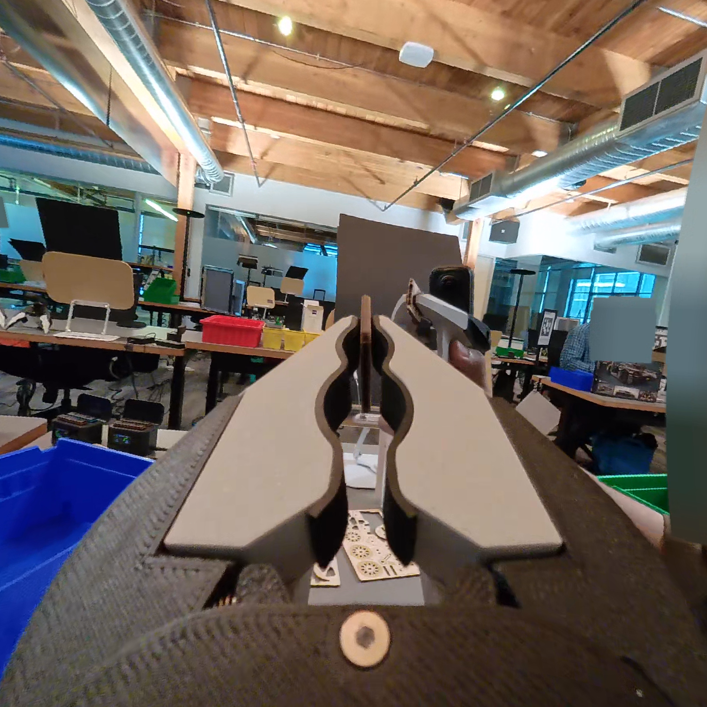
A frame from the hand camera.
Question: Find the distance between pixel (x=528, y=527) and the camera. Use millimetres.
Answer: 66

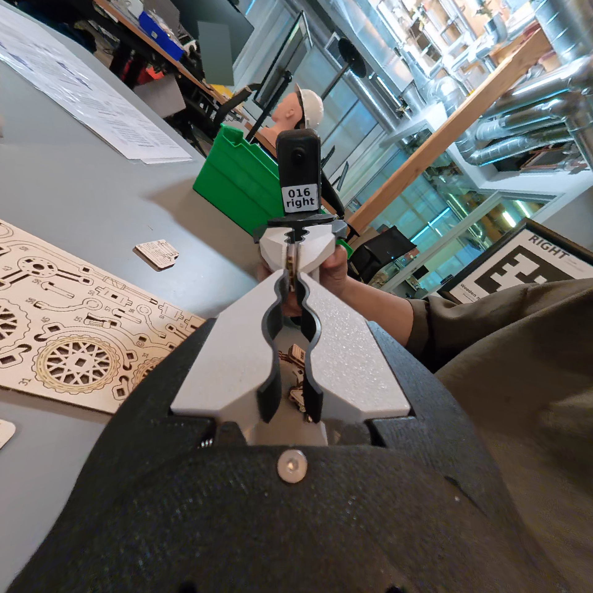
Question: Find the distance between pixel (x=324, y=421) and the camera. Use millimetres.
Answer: 74

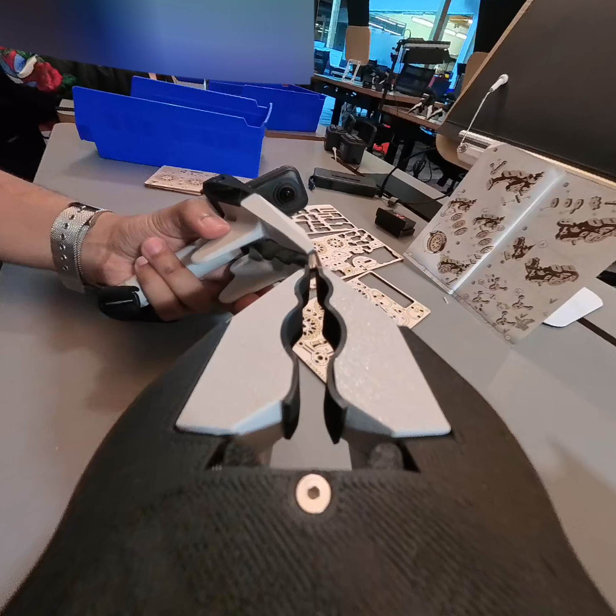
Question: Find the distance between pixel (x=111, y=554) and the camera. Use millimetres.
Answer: 46

